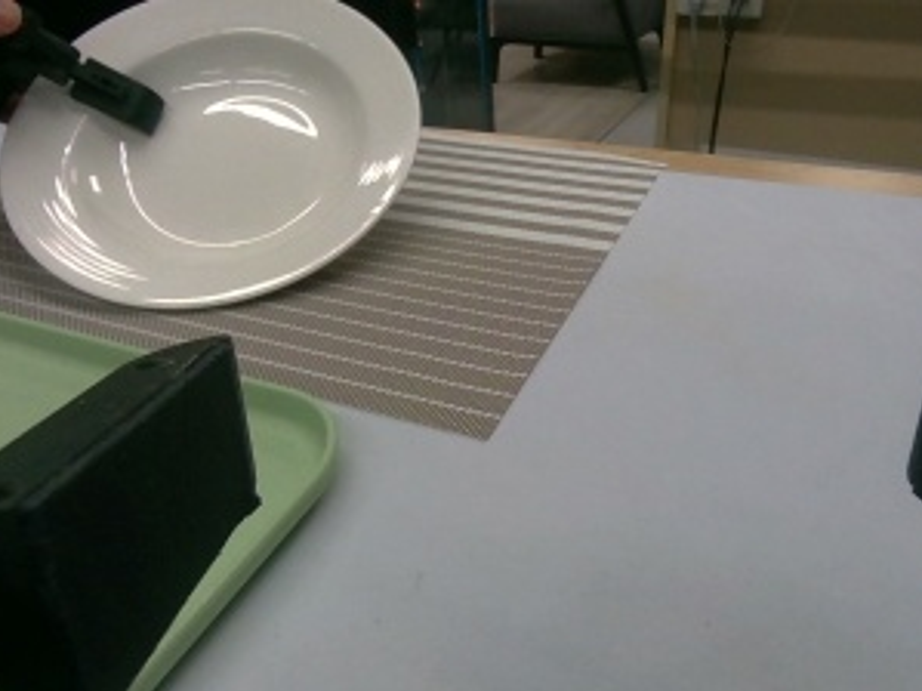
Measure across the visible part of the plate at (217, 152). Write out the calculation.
Physical size ≈ 20.7 cm
Opposite edges: (1, 154), (414, 154)
Size in pixels = 414 - 1 = 413 px
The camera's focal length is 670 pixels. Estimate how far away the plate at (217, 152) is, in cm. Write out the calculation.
Depth = focal length * physical size / size in pixels = 670 * 20.7 / 413 = 33.6 cm
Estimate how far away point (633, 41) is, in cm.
309.5
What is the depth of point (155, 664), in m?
0.158
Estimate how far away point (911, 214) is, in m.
0.376
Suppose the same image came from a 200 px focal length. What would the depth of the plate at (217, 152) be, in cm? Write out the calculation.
Depth = focal length * physical size / size in pixels = 200 * 20.7 / 413 = 10.0 cm
